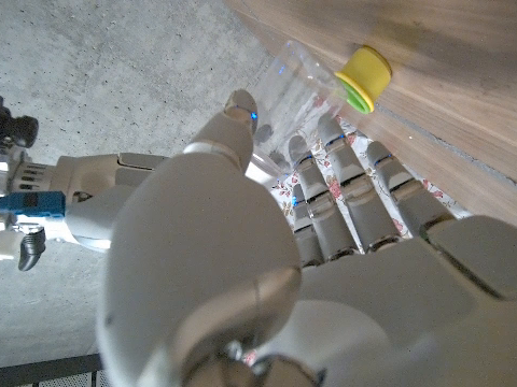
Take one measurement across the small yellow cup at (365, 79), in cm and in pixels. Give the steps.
Actual span ≈ 4.2 cm
Opposite edges: (347, 62), (380, 93)
Span in the image = sqrt((380 - 347)^2 + (93 - 62)^2) = 45 px
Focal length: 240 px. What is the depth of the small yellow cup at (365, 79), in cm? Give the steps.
Distance from the camera = focal length * actual span / span in the image = 240 * 4.2 / 45 = 22.4 cm
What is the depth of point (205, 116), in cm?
79.2
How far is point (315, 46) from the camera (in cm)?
35.1
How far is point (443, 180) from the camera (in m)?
0.421
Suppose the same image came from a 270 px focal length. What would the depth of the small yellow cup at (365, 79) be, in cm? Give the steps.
Distance from the camera = focal length * actual span / span in the image = 270 * 4.2 / 45 = 25.2 cm
